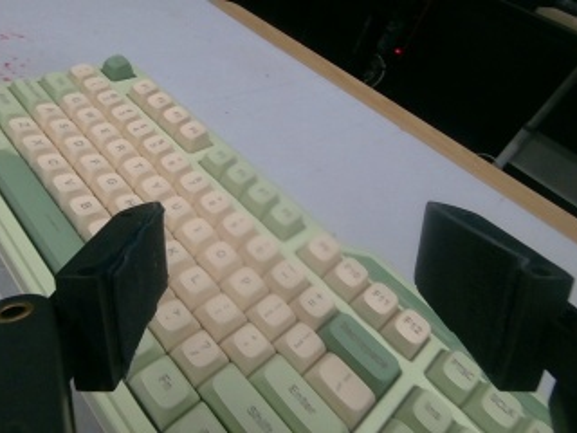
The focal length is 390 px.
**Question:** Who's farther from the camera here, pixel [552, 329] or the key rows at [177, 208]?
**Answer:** The key rows at [177, 208].

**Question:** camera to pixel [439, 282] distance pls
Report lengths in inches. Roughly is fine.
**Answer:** That's 4 in.

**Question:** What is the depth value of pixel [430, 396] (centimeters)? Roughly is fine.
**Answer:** The depth is 17 cm.

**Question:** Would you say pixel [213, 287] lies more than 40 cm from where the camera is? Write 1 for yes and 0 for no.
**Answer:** 0

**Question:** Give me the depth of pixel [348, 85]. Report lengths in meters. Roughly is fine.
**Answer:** It's 0.52 m away.

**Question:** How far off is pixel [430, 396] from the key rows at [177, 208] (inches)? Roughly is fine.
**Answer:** approx 6 in

